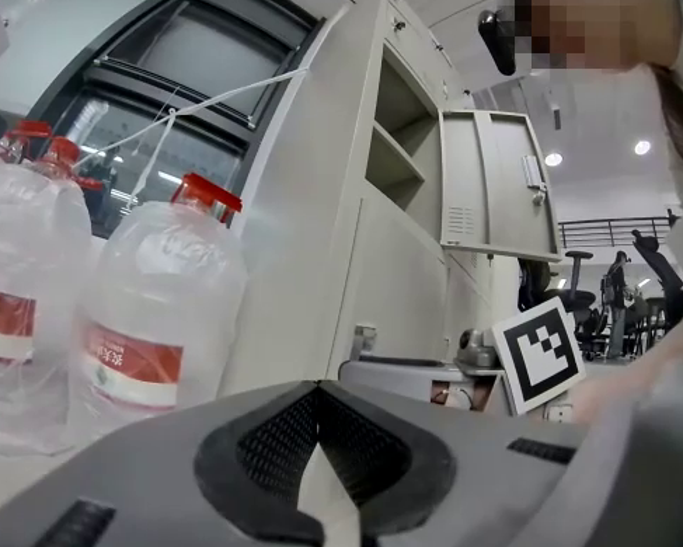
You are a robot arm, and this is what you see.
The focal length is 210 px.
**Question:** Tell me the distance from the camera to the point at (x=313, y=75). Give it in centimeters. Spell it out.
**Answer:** Fifty-six centimetres.

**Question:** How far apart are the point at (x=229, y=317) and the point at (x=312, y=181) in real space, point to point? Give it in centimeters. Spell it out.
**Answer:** Twenty-five centimetres.

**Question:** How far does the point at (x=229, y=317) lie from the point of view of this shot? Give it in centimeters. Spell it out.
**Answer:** Thirty-one centimetres.

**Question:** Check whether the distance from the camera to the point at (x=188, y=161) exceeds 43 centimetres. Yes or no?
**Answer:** Yes.

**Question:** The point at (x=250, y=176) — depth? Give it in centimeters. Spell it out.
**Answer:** Seventy-eight centimetres.

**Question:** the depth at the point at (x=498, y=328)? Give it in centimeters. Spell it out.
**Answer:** Thirteen centimetres.

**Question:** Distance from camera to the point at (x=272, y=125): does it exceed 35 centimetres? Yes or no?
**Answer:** Yes.

